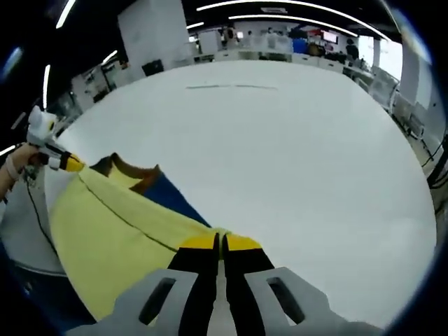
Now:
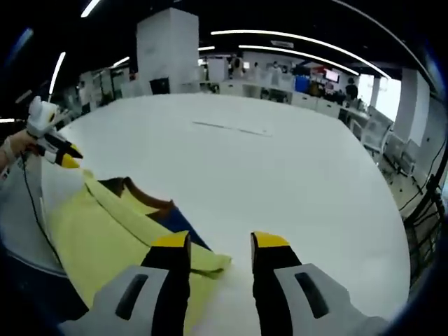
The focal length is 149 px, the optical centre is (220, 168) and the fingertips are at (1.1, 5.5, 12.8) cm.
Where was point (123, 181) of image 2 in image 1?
[111, 159]
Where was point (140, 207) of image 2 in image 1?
[125, 181]
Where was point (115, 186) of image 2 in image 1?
[103, 166]
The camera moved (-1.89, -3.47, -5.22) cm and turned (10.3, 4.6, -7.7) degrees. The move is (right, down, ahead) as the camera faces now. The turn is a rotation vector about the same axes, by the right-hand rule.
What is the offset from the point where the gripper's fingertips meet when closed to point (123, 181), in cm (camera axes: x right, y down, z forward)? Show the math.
Same point in image 1: (111, 159)
Lens distortion: too large to triangulate
Depth by eye ≈ 25.7 cm
Right of the camera ≈ -19.9 cm
Down from the camera ≈ 2.6 cm
From the fingertips = (right, down, depth) - fingertips = (-19.9, 2.6, 25.7) - (1.1, 5.5, 12.8) = (-21.0, -2.9, 12.9) cm
Is that point where the fingertips would close? no
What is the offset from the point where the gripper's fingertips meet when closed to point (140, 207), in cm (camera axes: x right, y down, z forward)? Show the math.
Same point in image 1: (125, 181)
Lens distortion: too large to triangulate
Depth by eye ≈ 21.7 cm
Right of the camera ≈ -13.5 cm
Down from the camera ≈ 6.5 cm
From the fingertips = (right, down, depth) - fingertips = (-13.5, 6.5, 21.7) - (1.1, 5.5, 12.8) = (-14.6, 1.0, 8.9) cm
Is that point where the fingertips would close? no
